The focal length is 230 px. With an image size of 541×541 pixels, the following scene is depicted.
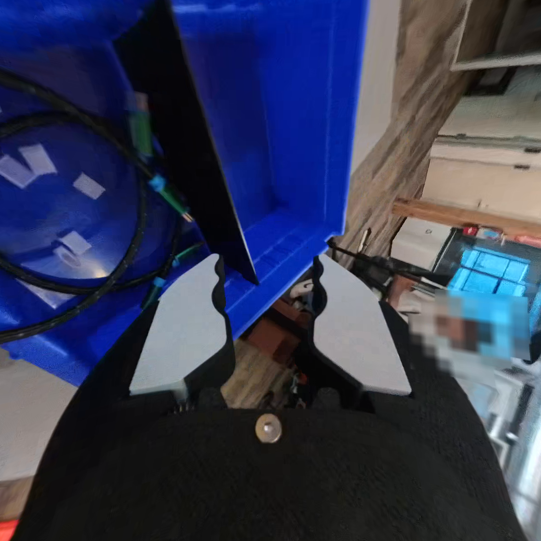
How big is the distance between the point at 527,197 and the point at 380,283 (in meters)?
3.64

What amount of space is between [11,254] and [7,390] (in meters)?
0.12

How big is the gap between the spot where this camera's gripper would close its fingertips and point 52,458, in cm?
11.7

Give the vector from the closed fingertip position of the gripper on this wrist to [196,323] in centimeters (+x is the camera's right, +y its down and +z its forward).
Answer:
(-2.6, 2.7, -6.3)

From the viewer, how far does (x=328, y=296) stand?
9.5cm

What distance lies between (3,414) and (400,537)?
289mm

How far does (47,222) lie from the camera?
0.16 meters

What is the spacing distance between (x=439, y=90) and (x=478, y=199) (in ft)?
6.69

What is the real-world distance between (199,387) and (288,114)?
0.867ft

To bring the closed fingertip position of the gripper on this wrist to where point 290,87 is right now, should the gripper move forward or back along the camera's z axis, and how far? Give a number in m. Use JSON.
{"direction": "forward", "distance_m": 0.074}

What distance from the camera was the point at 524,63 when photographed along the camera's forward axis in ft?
7.80

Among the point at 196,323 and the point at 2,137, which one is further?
the point at 2,137

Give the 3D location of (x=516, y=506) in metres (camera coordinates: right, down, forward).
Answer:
(3.216, 3.084, 2.963)

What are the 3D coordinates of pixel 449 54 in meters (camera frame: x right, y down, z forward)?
(2.010, -2.425, 2.552)

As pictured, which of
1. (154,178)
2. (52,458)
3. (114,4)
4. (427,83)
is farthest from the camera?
(427,83)

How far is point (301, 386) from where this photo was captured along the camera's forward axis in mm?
2900

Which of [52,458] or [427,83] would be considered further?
[427,83]

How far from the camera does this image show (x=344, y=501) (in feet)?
0.13

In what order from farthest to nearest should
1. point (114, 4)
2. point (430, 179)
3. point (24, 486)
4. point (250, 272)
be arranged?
point (430, 179)
point (24, 486)
point (250, 272)
point (114, 4)

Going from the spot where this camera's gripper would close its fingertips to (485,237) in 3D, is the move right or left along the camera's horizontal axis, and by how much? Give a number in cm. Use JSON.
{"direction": "right", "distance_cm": 248.3}

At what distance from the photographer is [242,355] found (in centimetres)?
180.1

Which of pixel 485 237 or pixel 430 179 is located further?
pixel 430 179

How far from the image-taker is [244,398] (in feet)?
6.98

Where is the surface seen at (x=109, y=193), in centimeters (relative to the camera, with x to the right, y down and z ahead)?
(-12.5, -5.9, 17.6)

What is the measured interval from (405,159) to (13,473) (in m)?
3.65

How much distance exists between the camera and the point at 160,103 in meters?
0.14

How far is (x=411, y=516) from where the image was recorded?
3.9 cm
